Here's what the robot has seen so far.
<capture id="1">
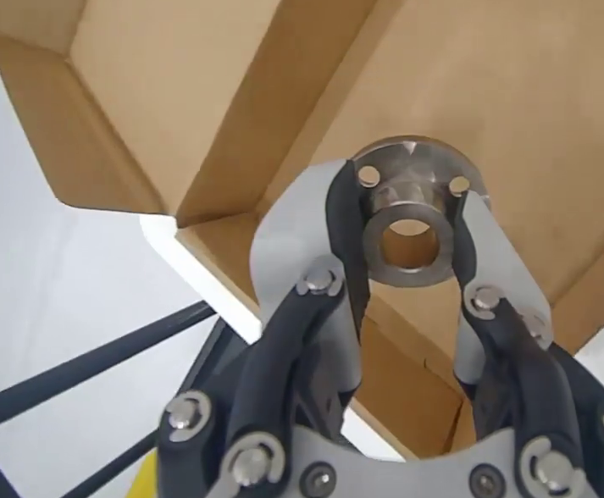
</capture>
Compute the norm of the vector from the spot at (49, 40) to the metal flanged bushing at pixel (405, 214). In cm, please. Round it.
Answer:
33cm
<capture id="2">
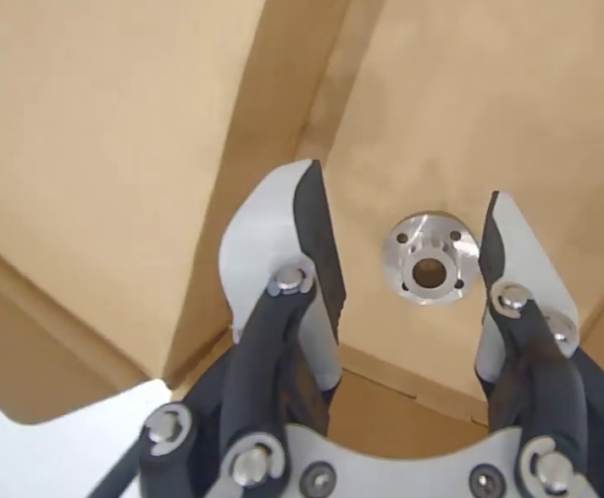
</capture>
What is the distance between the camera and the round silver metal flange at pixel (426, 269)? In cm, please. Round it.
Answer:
22cm
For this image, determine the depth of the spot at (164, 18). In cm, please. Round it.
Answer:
16cm
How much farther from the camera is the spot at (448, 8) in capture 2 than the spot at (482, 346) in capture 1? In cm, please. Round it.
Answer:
9cm
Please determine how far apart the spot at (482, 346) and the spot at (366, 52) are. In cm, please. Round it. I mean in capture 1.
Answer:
21cm
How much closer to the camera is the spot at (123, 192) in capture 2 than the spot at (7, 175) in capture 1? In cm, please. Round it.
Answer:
117cm
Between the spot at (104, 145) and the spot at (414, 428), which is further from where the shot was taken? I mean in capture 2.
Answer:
the spot at (414, 428)
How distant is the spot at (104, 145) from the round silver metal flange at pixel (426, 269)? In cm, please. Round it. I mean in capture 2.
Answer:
17cm
